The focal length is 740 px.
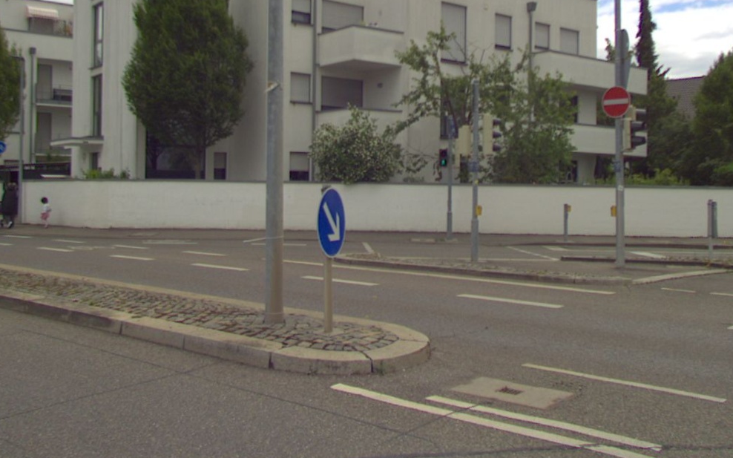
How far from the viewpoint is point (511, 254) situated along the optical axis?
60.9 ft

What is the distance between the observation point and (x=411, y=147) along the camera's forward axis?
2713 centimetres

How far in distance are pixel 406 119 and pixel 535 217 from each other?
608cm

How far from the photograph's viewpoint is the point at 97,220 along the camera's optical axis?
24.4 meters

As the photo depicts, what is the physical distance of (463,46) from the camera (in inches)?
1128

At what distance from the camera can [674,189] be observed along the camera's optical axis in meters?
23.8

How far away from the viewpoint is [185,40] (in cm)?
2386

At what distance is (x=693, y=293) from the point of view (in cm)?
1095

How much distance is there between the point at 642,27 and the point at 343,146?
34672mm

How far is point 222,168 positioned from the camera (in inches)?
1124

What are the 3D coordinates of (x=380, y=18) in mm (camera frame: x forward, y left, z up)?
(27938, -542, 7825)

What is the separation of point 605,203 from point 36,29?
35394 mm

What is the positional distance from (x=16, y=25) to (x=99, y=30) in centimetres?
1591

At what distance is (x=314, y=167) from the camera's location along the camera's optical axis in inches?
1087

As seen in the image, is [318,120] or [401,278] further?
[318,120]

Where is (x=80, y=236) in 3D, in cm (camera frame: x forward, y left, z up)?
(2251, 876, -22)

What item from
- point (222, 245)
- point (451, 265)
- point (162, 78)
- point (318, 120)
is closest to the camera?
point (451, 265)

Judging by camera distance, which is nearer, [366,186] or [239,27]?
[366,186]

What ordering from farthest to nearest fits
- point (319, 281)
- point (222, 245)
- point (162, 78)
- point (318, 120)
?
point (318, 120)
point (162, 78)
point (222, 245)
point (319, 281)

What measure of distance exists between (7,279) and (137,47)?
18.1 meters

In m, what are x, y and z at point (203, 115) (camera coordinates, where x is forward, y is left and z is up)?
(24.28, 5.41, 3.67)

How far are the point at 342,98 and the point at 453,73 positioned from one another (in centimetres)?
439

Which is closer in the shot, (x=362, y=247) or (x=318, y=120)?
(x=362, y=247)
